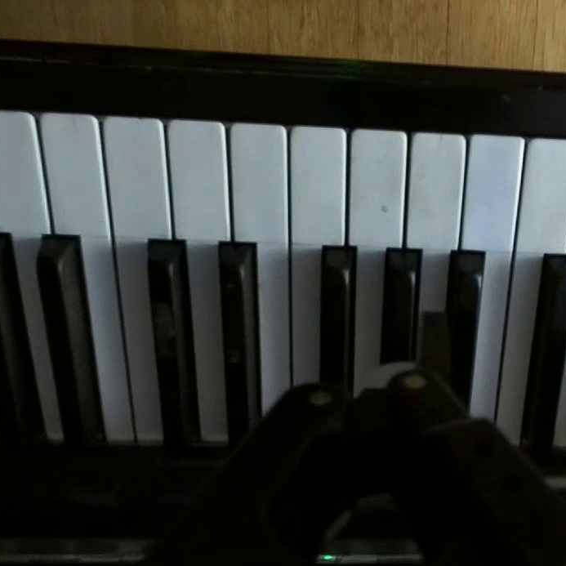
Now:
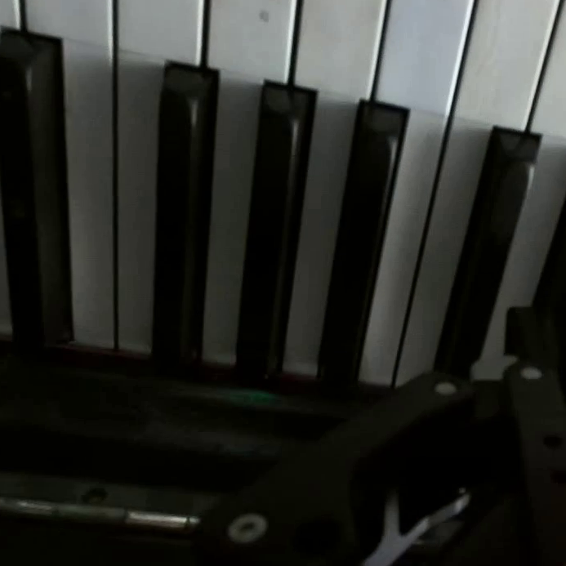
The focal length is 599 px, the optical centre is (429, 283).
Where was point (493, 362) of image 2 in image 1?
out of view
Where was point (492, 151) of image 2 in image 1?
[545, 270]
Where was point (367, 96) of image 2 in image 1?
[455, 248]
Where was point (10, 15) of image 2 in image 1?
[224, 234]
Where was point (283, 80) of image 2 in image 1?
[399, 246]
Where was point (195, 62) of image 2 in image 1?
[341, 244]
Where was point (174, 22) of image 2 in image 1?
[327, 221]
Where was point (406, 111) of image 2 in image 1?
[483, 253]
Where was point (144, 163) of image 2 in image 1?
[310, 312]
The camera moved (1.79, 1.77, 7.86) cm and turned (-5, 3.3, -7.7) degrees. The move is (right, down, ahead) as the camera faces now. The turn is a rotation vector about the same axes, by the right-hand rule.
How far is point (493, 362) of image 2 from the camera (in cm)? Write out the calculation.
Same point in image 1: out of view, so can't triangulate
Depth by eye ≈ 20.3 cm
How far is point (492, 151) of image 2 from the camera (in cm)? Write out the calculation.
Same point in image 1: (545, 270)
Lens distortion: small
Without the rotation = (545, 270) rotated by (5, -3.3, 7.7) degrees = (514, 231)
Disparity in y = 231 − 151 = 80 px
Pixels from centre = 231 − 283 = -52 px
Depth = (focal length × move down − pixels from centre × move ahead) ÷ disparity = (599 × 1.77 − (-52) × 7.86) ÷ 80 = (1060.23 − (-408.72)) ÷ 80 = 1468.95 ÷ 80 = 18.4 cm
